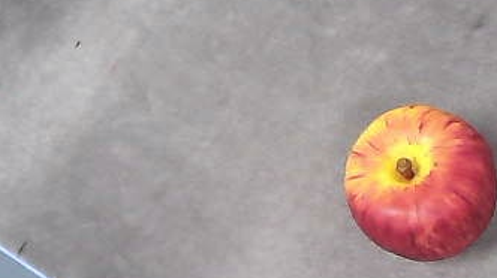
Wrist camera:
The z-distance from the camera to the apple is 30.7cm.
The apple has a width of 6.9cm.
